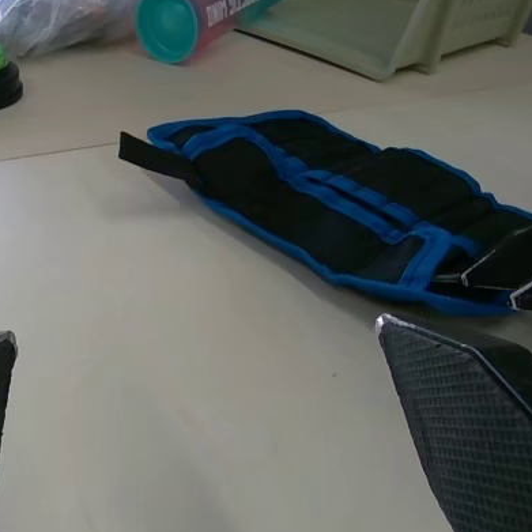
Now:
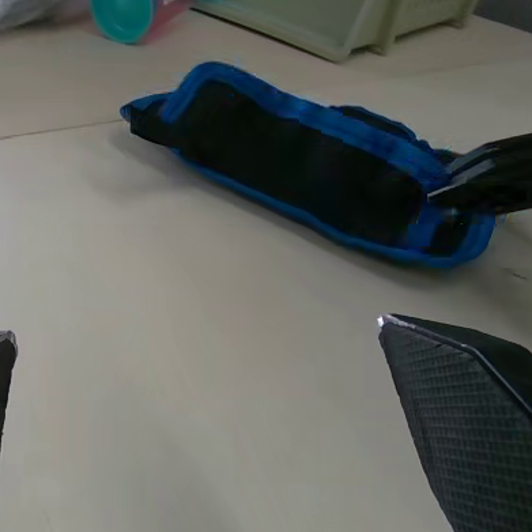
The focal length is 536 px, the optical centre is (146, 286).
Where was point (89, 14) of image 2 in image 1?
[135, 35]
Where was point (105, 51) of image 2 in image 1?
[150, 70]
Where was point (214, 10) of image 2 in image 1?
[257, 31]
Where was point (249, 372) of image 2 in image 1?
[290, 382]
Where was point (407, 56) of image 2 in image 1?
[452, 75]
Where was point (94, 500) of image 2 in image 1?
[137, 498]
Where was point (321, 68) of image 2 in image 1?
[364, 87]
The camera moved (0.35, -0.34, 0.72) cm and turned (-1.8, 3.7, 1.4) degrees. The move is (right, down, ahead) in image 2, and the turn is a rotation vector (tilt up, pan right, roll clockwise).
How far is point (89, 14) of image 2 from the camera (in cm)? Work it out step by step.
Same point in image 1: (135, 35)
Lens distortion: small
Without the rotation = (135, 35) rotated by (1.8, -3.7, -1.4) degrees = (93, 14)
Disparity in x = 93 − 89 = 4 px, too small to triangulate
Depth by eye ≈ 48.2 cm
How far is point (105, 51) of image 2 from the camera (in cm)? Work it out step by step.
Same point in image 1: (150, 70)
Lens distortion: small
Without the rotation = (150, 70) rotated by (1.8, -3.7, -1.4) degrees = (110, 50)
Disparity in x = 110 − 105 = 5 px, too small to triangulate
Depth by eye ≈ 45.2 cm
